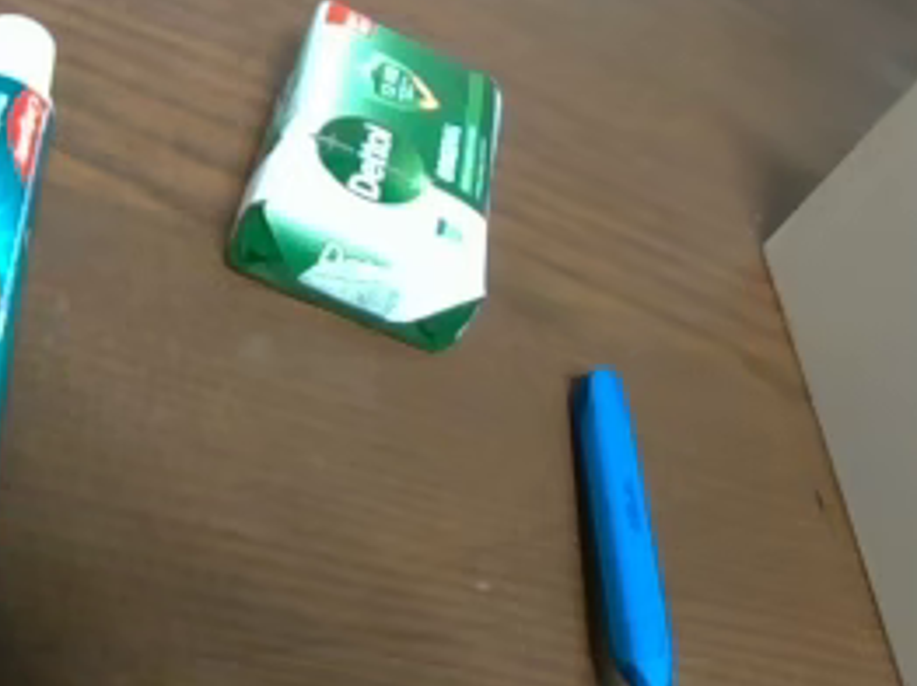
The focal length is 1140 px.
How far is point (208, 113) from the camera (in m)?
0.293
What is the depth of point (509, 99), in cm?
36.3
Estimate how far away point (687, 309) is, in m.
0.338
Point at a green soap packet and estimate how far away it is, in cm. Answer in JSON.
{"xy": [358, 236], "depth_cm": 25.4}
